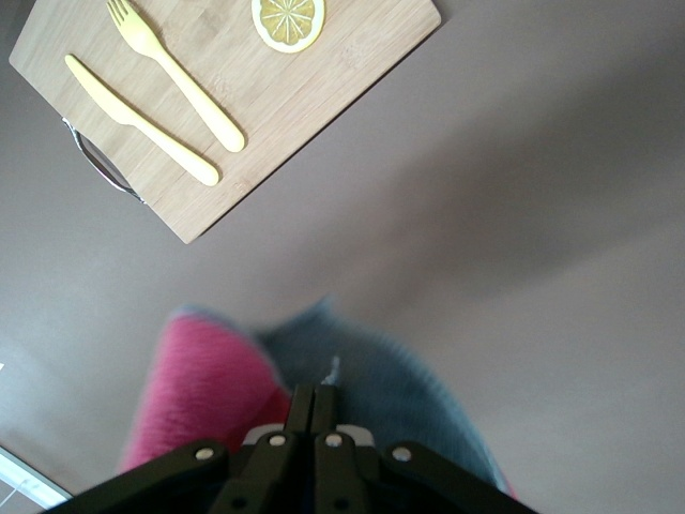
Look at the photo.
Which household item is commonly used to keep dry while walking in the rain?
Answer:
An umbrella
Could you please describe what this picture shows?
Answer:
A dark gripper holds pink and blue-grey fabric above a plain greyish surface, near a wooden board bearing a pale yellow fork and knife and a citrus slice.
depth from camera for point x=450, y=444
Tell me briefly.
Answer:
Roughly 0.153 meters.
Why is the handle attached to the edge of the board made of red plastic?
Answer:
The handle is not red plastic; it is a shiny, silver-coloured metal handle.
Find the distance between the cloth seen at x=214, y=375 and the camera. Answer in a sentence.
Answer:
It's about 0.165 meters away.
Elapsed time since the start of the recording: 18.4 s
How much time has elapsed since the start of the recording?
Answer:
18.4 seconds
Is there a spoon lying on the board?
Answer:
No, there is no spoon on the board.
